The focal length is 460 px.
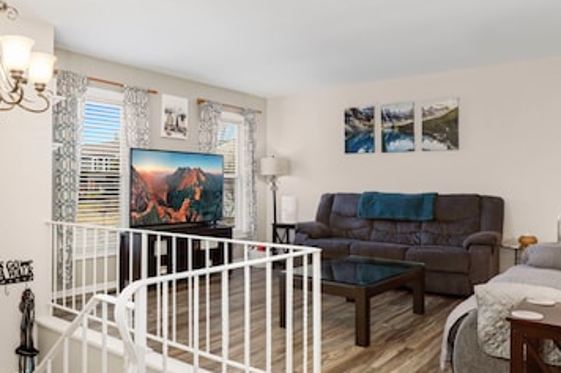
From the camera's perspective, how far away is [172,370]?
3.01 meters

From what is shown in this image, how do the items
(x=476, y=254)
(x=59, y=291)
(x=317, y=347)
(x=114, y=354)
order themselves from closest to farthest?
(x=317, y=347), (x=114, y=354), (x=59, y=291), (x=476, y=254)

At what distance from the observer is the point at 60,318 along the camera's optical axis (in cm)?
380

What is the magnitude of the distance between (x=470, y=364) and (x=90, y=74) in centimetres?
442

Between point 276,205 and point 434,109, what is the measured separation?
2697 mm

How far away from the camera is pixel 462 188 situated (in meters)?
6.16

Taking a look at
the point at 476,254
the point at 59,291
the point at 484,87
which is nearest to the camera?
the point at 59,291

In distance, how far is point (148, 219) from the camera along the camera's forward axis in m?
5.39

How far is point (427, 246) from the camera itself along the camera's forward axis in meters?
5.61

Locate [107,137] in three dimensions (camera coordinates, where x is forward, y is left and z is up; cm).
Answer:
(510, 199, 56)

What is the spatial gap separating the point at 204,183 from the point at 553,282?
13.2 ft

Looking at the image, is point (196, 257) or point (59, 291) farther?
point (196, 257)

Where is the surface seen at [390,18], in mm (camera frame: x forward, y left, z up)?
(4110, -898, 1423)

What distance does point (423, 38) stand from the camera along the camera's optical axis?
4.73m

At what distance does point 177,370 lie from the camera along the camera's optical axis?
3.01 meters

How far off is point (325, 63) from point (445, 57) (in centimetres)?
130

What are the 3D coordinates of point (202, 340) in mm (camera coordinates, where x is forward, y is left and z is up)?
(3565, 626, -1219)

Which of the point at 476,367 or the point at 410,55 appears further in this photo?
the point at 410,55

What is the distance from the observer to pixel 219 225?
6.49m

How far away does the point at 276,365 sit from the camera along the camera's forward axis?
318 centimetres

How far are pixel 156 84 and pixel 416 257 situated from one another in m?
3.70

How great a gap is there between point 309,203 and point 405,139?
1715 millimetres

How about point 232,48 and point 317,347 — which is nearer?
point 317,347
